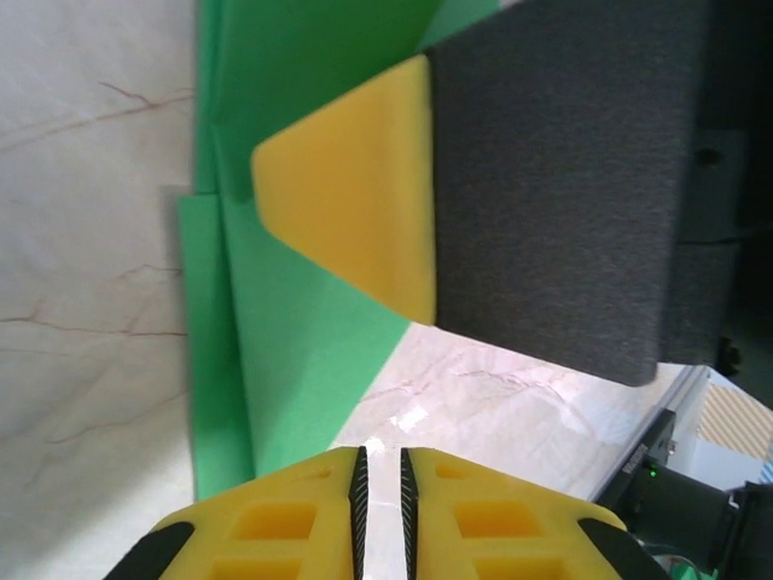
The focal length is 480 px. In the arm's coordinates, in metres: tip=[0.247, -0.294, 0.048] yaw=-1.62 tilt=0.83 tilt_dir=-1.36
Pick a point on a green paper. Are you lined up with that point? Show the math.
Green paper: pixel (219, 413)
Where the gripper would land if lowered vertically: (284, 413)
Gap right in the image: about -0.016 m
Gap up in the image: about 0.007 m
Image right, in the arm's axes = (cos(yaw), sin(yaw)) = (cos(-1.62), sin(-1.62)) = (-0.049, -0.999)
Image up, in the arm's axes = (-sin(yaw), cos(yaw)) = (0.999, -0.049)
Move = gap right * image right + gap up * image up = -0.016 * (-0.049, -0.999) + 0.007 * (0.999, -0.049) = (0.008, 0.016) m
Goal = tip + move = (0.247, -0.294) + (0.008, 0.016) = (0.255, -0.278) m
Length of the move = sqrt(0.008^2 + 0.016^2) = 0.018 m
Lined up (within 0.02 m)? 0.018 < 0.02, so yes
